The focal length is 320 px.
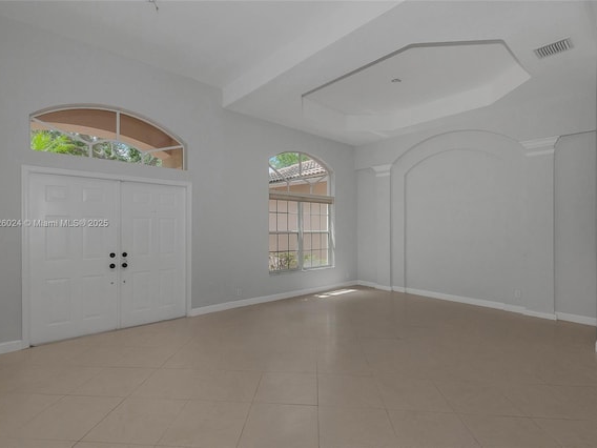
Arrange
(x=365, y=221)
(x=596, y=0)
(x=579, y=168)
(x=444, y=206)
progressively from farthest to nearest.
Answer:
(x=365, y=221) > (x=444, y=206) > (x=579, y=168) > (x=596, y=0)

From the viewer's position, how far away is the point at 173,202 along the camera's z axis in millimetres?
4958

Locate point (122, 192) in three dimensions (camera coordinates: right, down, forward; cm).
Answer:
(-240, -42, 448)

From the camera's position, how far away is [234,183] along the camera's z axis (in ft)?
18.2

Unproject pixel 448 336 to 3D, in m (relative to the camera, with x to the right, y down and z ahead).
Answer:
(1.94, 1.44, 4.05)

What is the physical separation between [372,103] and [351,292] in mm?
3801

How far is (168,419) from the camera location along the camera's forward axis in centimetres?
236

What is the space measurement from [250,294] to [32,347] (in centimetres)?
295

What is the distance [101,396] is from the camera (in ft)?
8.85

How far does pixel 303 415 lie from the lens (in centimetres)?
237

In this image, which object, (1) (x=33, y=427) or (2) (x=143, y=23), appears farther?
(2) (x=143, y=23)

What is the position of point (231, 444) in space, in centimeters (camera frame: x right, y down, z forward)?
(-42, 141, 207)

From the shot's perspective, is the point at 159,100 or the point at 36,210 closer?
the point at 36,210

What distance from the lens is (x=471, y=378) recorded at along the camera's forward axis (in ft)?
9.51

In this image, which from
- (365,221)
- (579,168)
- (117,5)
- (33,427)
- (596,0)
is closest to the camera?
(33,427)

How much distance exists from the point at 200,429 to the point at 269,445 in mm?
522

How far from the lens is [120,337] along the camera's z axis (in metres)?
4.14

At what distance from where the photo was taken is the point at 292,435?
84.4 inches

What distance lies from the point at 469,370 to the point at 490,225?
132 inches

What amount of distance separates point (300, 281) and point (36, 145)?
4.60 meters

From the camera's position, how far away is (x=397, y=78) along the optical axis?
487 cm

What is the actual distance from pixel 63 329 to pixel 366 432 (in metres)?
3.81

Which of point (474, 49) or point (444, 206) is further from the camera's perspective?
point (444, 206)
